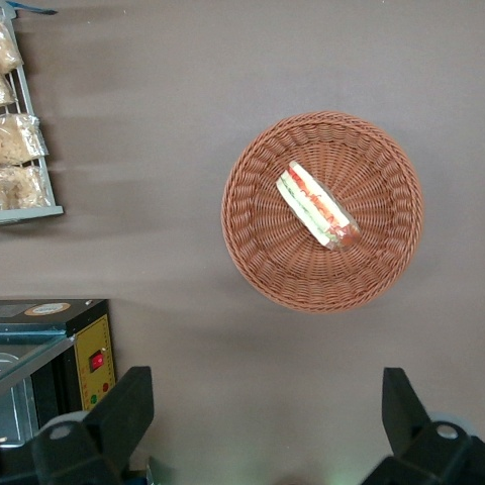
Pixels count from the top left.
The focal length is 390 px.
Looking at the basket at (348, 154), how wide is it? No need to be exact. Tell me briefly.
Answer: Probably around 289 mm.
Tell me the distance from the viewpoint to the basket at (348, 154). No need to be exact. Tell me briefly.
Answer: 596 mm or so.
